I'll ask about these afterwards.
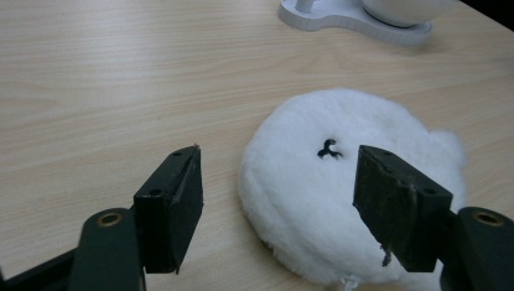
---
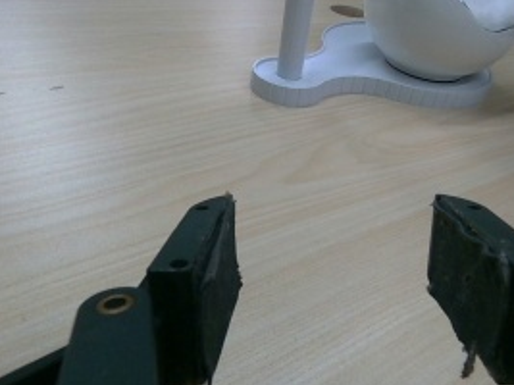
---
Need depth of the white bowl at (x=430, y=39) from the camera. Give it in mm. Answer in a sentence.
Seen from the camera, the white bowl at (x=430, y=39) lies at a depth of 309 millimetres.

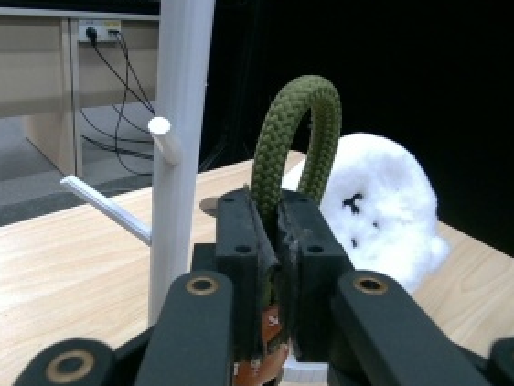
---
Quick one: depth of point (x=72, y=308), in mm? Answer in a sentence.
Seen from the camera, point (x=72, y=308) lies at a depth of 321 millimetres.

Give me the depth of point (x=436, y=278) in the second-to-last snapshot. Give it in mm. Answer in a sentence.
As far as I can tell, point (x=436, y=278) in the second-to-last snapshot is 95 millimetres from the camera.

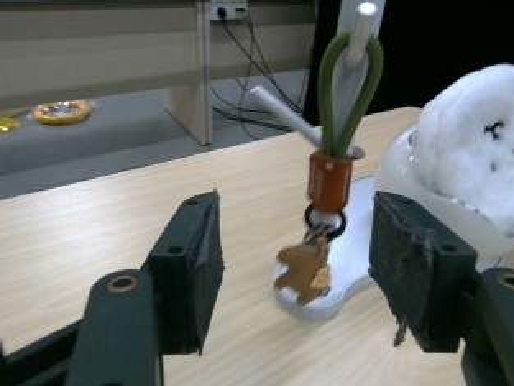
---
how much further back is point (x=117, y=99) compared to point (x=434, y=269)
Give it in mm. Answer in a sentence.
Point (x=117, y=99) is more remote from the camera than point (x=434, y=269) by 2241 millimetres.

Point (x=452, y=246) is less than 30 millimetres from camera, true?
no

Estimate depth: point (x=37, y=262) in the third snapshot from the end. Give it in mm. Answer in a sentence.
The distance from the camera to point (x=37, y=262) in the third snapshot from the end is 185 millimetres.

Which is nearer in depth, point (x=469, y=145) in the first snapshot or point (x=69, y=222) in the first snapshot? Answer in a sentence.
In the depth comparison of point (x=469, y=145) in the first snapshot and point (x=69, y=222) in the first snapshot, the closer one is point (x=69, y=222) in the first snapshot.

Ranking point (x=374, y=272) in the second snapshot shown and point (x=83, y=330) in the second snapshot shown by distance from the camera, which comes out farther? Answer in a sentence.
When point (x=374, y=272) in the second snapshot shown and point (x=83, y=330) in the second snapshot shown are compared by camera distance, the farther is point (x=374, y=272) in the second snapshot shown.

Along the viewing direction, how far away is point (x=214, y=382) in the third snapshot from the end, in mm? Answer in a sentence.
The range from the camera to point (x=214, y=382) in the third snapshot from the end is 151 millimetres.

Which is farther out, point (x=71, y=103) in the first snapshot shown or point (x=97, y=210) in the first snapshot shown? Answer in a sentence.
As for point (x=71, y=103) in the first snapshot shown and point (x=97, y=210) in the first snapshot shown, the farther away is point (x=71, y=103) in the first snapshot shown.

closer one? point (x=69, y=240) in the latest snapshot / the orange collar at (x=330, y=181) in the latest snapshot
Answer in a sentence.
Checking point (x=69, y=240) in the latest snapshot against the orange collar at (x=330, y=181) in the latest snapshot, the one with less depth is the orange collar at (x=330, y=181) in the latest snapshot.

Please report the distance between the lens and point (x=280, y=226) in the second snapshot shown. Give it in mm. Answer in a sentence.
The camera is separated from point (x=280, y=226) in the second snapshot shown by 215 millimetres.

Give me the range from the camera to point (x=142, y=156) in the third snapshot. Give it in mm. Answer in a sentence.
The distance between the lens and point (x=142, y=156) in the third snapshot is 1957 millimetres.

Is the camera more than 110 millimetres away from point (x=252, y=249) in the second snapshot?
yes

